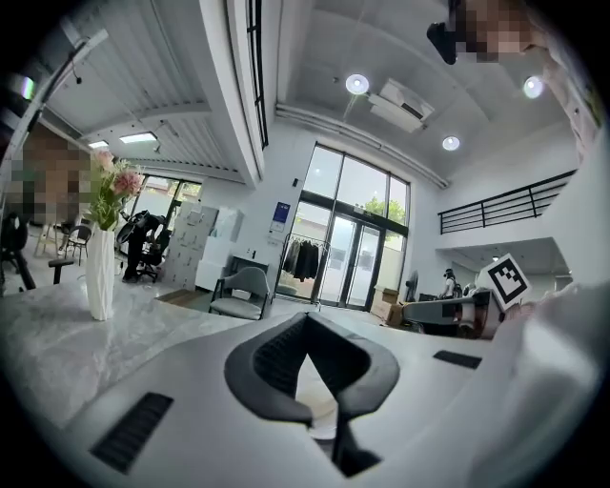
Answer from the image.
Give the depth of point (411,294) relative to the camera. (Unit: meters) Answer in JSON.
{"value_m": 3.287}

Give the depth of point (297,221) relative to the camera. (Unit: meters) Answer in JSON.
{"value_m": 3.479}

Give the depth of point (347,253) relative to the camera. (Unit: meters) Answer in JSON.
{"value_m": 3.668}

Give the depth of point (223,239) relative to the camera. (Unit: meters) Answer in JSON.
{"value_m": 2.540}

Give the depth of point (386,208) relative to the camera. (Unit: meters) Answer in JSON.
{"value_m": 3.932}

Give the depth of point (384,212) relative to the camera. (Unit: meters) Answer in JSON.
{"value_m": 3.926}

